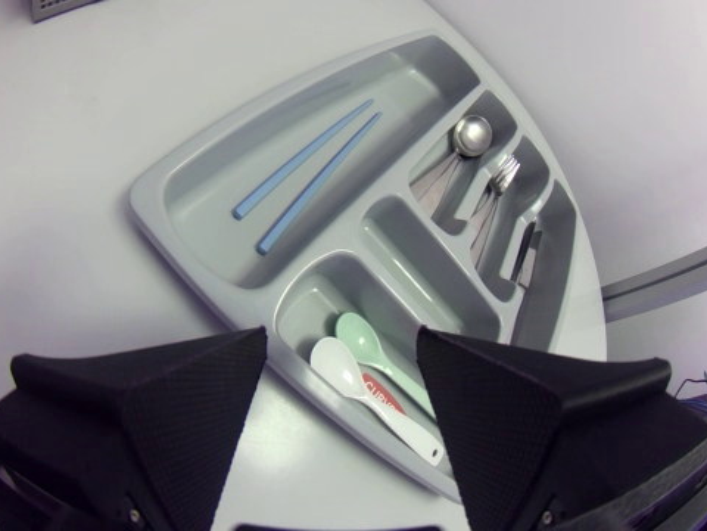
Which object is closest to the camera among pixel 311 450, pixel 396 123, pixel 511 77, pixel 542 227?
pixel 311 450

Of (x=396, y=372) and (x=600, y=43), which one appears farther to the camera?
(x=600, y=43)

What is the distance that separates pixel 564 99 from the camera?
0.492m

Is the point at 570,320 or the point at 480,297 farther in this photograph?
the point at 570,320

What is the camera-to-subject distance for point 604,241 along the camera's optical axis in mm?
630

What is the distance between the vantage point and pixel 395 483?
7.42 inches

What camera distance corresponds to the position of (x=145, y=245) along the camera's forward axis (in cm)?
15.6

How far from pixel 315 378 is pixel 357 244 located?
0.234 feet

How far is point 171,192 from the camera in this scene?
149 mm

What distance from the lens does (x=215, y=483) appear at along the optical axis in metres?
0.073

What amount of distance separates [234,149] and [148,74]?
10.5 cm

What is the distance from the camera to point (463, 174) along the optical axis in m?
0.310

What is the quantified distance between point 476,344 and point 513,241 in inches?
9.66

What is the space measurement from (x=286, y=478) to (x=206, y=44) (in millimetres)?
314

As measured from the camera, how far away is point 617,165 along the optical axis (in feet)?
1.661

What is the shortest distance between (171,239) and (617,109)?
2.338 feet

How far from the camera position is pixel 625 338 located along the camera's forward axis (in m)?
0.622

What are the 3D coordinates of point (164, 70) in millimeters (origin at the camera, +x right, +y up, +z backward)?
(-138, 141, -186)

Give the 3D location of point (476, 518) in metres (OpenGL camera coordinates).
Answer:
(0.033, -0.069, -0.067)

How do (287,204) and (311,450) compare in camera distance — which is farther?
(287,204)

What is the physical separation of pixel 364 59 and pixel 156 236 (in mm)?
193

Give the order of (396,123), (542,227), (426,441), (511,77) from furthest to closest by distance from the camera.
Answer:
(511,77) > (542,227) > (396,123) > (426,441)

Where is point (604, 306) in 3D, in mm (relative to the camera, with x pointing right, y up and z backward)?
(455, -80, -481)
